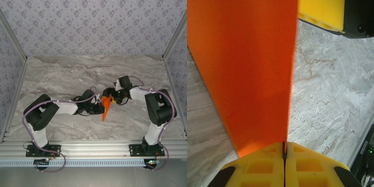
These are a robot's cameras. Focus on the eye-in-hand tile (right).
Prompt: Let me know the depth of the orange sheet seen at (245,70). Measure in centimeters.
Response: The orange sheet seen at (245,70) appears at a camera distance of 9.2 centimeters.

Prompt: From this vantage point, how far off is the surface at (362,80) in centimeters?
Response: The estimated depth of the surface at (362,80) from the camera is 28.7 centimeters.

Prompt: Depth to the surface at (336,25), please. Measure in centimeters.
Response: The camera is separated from the surface at (336,25) by 10.9 centimeters.

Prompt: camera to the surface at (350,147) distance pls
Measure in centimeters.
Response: The estimated depth of the surface at (350,147) from the camera is 27.7 centimeters.

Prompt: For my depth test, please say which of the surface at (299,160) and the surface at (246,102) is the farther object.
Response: When the surface at (299,160) and the surface at (246,102) are compared by camera distance, the farther is the surface at (246,102).

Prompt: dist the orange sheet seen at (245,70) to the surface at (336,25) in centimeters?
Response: The Euclidean distance from the orange sheet seen at (245,70) to the surface at (336,25) measures 7.3 centimeters.

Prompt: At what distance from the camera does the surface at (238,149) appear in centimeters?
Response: Along the camera's viewing axis, the surface at (238,149) is 9.9 centimeters out.

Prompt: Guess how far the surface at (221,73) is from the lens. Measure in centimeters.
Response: The surface at (221,73) appears at a camera distance of 8.4 centimeters.

